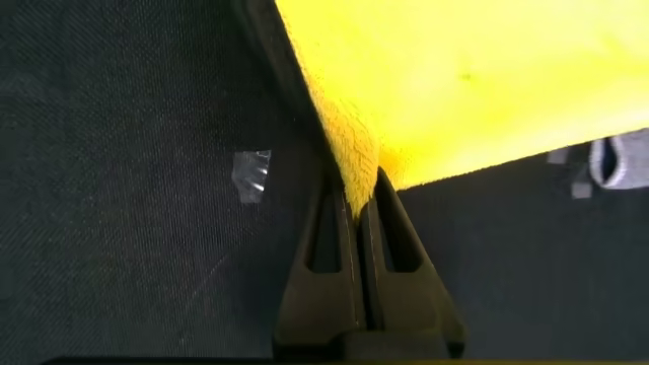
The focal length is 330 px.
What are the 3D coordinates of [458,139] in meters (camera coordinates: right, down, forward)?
(0.062, -0.018, 0.143)

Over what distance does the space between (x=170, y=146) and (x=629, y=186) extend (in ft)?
0.99

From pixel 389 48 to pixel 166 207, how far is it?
0.13 m

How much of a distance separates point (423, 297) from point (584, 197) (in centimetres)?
23.7

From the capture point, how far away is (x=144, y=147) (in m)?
0.15

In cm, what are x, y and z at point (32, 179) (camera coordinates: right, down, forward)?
(-12.2, -0.1, 13.8)

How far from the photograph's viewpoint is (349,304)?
71 mm

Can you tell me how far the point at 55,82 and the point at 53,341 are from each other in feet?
0.38

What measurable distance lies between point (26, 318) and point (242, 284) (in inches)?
3.74

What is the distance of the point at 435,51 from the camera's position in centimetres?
15.0

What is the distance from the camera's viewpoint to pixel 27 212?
0.14 m

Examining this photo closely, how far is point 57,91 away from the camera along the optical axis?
13.6cm

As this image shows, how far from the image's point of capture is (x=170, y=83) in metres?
0.15

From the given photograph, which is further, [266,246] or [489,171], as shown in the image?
[489,171]

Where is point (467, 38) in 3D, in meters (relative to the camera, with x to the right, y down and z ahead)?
(0.070, -0.067, 0.153)

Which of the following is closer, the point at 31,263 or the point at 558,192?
the point at 31,263

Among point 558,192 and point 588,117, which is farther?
point 558,192

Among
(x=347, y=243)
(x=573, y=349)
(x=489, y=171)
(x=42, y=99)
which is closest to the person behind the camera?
(x=347, y=243)

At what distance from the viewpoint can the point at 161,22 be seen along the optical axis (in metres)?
0.14

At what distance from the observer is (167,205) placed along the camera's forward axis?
15.6cm

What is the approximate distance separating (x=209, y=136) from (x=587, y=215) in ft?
0.88

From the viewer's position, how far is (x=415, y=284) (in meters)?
0.07

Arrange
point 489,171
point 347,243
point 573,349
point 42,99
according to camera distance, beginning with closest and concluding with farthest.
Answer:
1. point 347,243
2. point 42,99
3. point 489,171
4. point 573,349
